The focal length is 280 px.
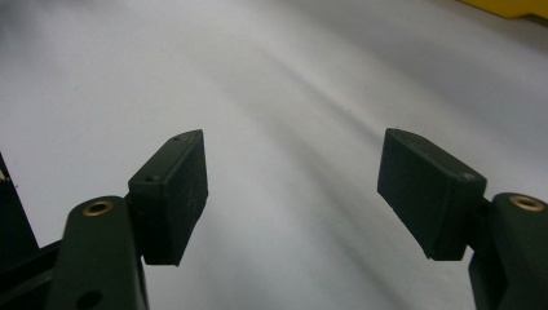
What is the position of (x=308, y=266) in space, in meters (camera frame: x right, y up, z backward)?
(0.016, -0.052, -0.131)

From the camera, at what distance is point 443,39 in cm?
17.2

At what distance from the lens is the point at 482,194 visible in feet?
0.229

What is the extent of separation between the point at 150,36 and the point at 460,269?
0.256m

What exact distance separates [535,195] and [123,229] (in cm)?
16.3

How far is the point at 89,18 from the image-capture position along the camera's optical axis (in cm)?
25.7

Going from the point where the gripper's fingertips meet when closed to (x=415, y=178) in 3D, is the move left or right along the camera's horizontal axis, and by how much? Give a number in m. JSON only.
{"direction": "right", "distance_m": 0.034}

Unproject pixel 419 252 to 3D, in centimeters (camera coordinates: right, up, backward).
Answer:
(6.5, -4.4, -12.4)

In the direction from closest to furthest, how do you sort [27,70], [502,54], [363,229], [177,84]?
1. [363,229]
2. [502,54]
3. [177,84]
4. [27,70]

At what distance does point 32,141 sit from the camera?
205 mm

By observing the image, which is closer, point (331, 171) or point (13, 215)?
point (331, 171)

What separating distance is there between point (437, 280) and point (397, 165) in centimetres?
6.3

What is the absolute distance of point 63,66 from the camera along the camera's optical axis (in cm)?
23.5

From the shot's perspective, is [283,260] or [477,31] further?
[477,31]

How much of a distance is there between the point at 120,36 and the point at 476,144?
268 millimetres

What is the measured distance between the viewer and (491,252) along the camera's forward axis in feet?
0.212

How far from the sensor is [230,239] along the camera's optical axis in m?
0.145

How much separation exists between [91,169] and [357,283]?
0.175 metres

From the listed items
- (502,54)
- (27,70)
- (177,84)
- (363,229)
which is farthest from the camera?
(27,70)

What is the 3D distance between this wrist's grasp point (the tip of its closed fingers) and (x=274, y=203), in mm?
41

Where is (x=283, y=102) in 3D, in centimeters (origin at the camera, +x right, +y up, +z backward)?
(0.6, 3.2, -17.4)

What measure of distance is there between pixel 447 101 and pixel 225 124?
128mm

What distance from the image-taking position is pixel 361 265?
12.7 centimetres

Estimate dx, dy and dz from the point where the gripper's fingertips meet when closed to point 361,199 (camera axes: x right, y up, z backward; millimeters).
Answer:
(35, -16, -27)

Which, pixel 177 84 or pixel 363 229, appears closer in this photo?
pixel 363 229

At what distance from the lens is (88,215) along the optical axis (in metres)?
0.066

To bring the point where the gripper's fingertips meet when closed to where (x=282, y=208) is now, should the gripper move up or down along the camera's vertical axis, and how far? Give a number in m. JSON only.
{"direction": "down", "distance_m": 0.021}
